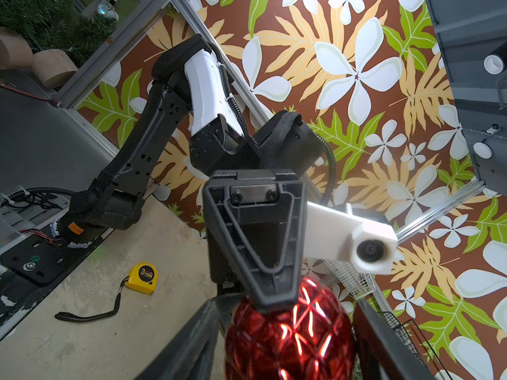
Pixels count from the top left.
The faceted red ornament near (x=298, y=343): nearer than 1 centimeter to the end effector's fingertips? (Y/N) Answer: N
